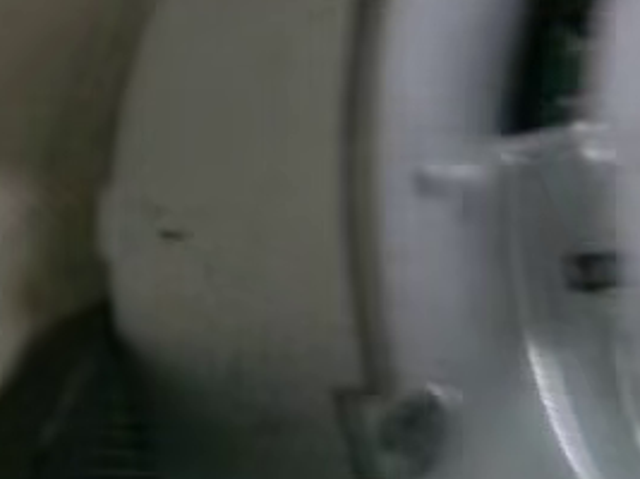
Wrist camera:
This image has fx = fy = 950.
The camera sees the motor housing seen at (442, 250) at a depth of 0.069 m.
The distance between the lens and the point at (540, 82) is 0.078 m.
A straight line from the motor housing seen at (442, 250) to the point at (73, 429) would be 0.029 m long.
